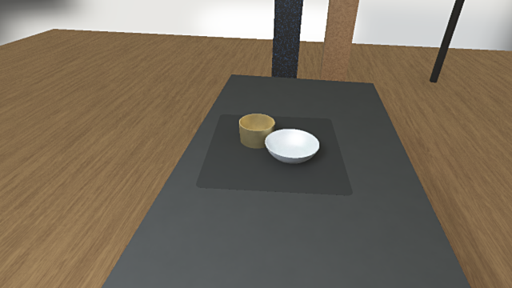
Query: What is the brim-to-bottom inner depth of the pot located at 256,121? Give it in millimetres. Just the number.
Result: 63
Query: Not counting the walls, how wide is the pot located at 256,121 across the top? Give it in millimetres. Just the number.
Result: 116
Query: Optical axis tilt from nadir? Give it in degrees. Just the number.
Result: 58
